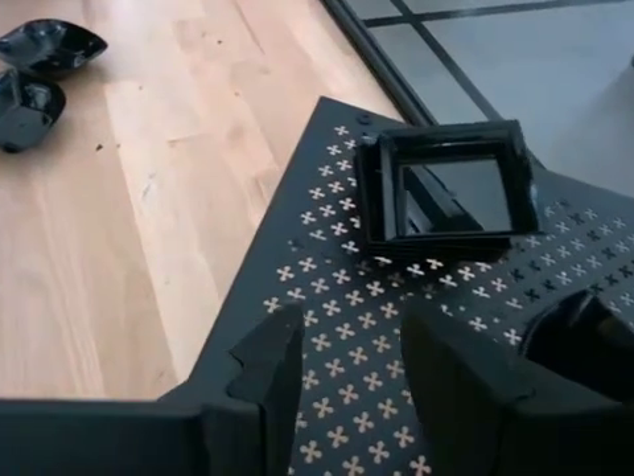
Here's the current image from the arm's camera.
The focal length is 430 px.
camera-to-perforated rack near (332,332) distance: 6.9 in
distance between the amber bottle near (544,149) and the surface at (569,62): Not found
